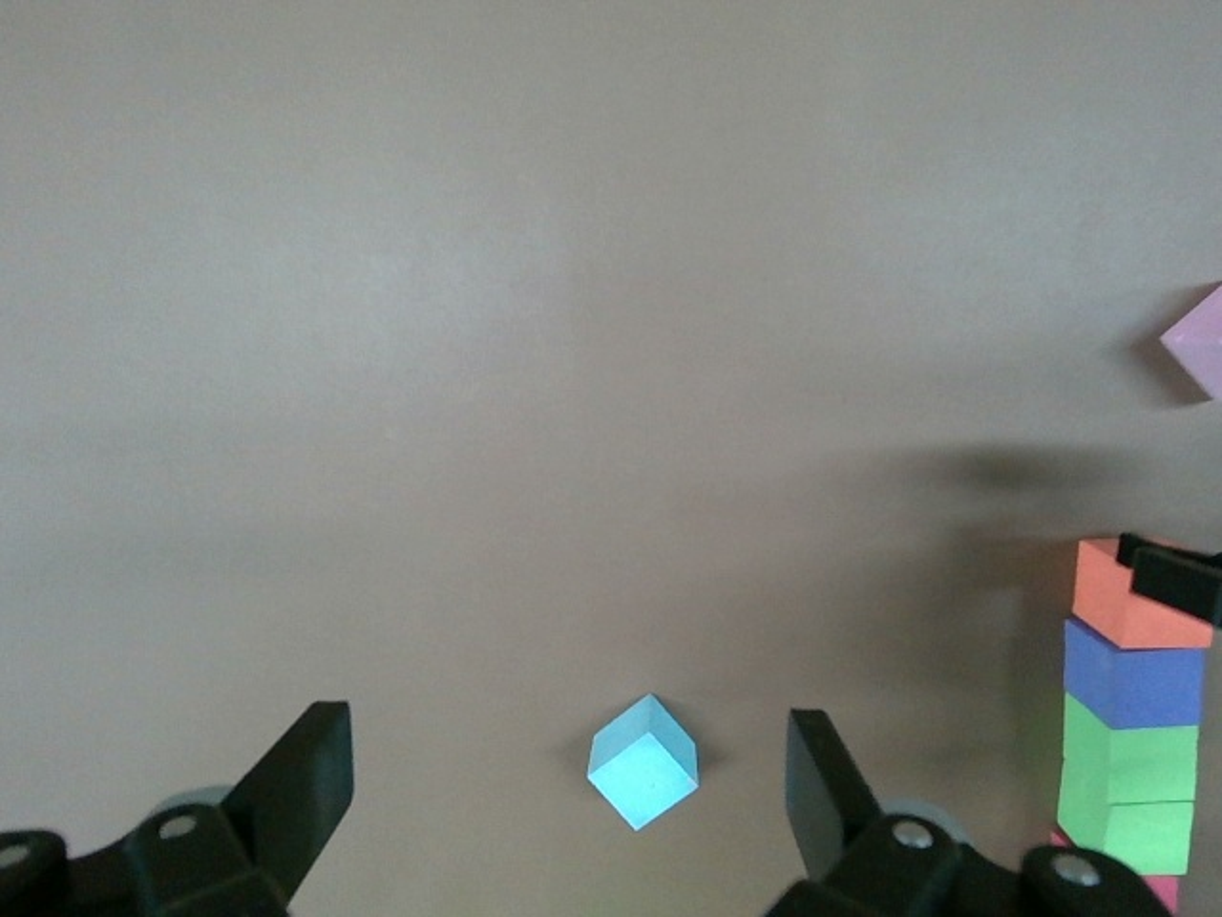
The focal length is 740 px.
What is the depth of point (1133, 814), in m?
0.538
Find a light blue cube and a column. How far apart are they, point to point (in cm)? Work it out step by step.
Light blue cube: at (644, 759), depth ≈ 54.8 cm
Column: at (1129, 730), depth ≈ 52.6 cm
Offset across the image ≈ 34.8 cm
Depth offset = 54.8 − 52.6 = 2.2 cm
Distance = √(offset across the image² + depth offset²) = √(34.8² + 2.2²) = 34.9 cm
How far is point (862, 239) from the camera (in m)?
0.525
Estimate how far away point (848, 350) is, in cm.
54.0
